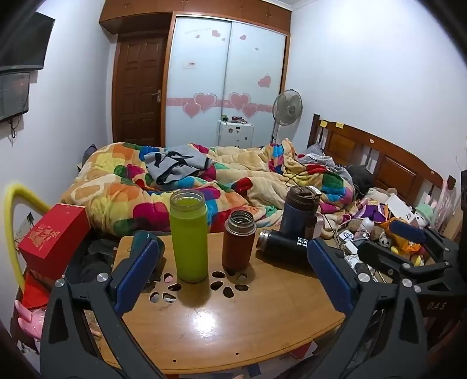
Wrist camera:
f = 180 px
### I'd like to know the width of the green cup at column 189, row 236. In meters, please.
0.06 m

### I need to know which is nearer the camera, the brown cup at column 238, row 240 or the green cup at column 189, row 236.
The green cup

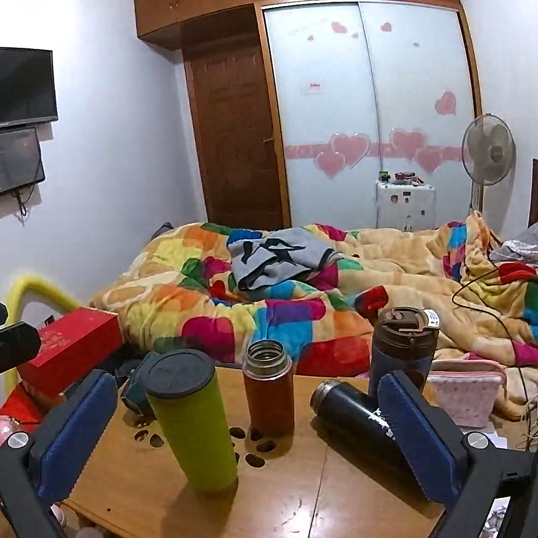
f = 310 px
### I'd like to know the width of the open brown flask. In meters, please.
0.06 m

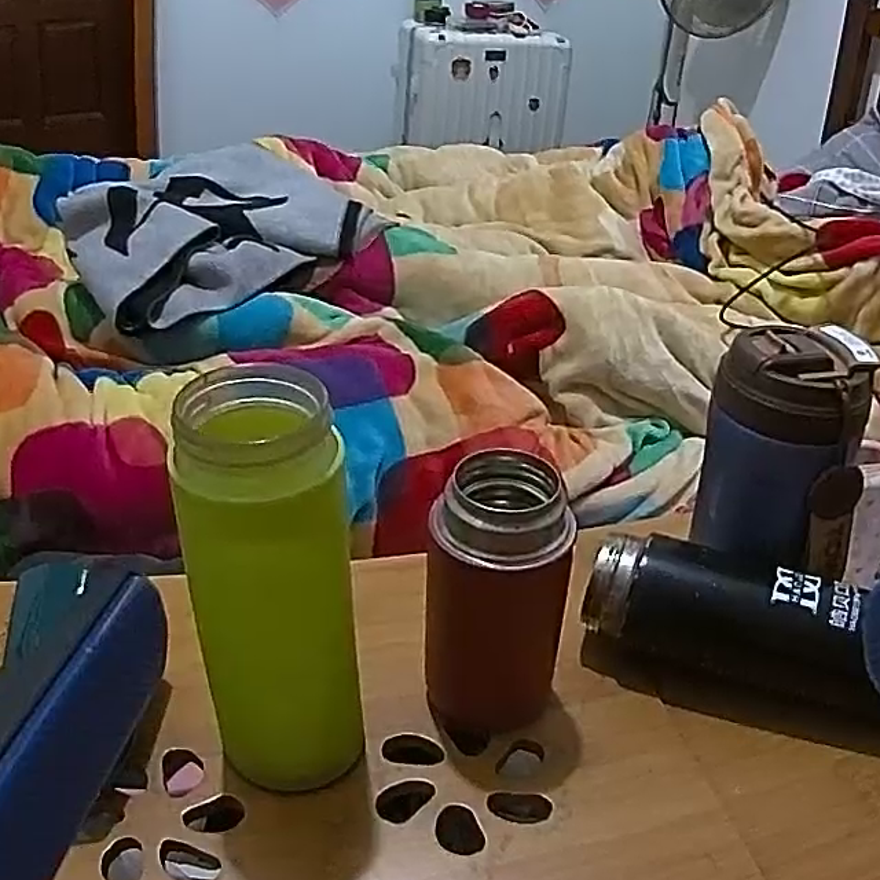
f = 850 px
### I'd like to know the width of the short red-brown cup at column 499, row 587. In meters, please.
0.06 m

